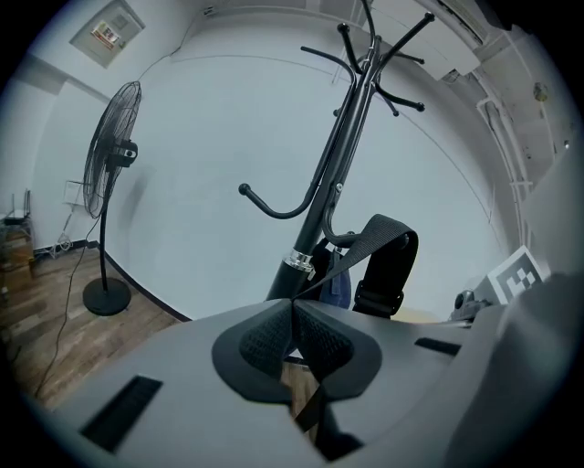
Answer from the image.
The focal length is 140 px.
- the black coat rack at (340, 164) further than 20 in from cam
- Nope
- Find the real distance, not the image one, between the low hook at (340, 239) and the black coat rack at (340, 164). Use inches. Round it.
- In the real scene, the low hook at (340, 239) and the black coat rack at (340, 164) are separated by 5 in, point to point.
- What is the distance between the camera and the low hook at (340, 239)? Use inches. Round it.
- The z-distance from the camera to the low hook at (340, 239) is 6 in.
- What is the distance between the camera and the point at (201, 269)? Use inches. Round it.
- The point at (201, 269) appears at a camera distance of 32 in.
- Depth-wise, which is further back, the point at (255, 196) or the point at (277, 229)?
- As for the point at (255, 196) and the point at (277, 229), the farther away is the point at (277, 229).
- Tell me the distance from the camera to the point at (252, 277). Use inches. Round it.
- The distance between the lens and the point at (252, 277) is 32 in.
